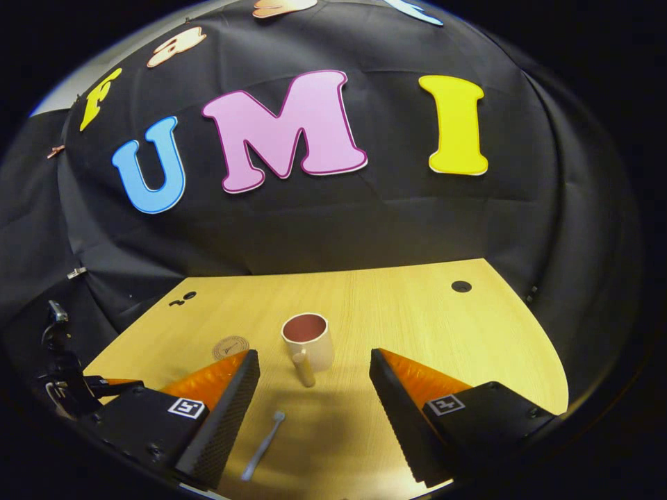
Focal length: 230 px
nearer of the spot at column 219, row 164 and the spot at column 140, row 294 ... The spot at column 219, row 164
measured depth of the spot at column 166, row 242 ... 0.621 m
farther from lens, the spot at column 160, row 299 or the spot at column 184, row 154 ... The spot at column 160, row 299
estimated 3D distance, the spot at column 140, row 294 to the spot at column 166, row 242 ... 0.342 m
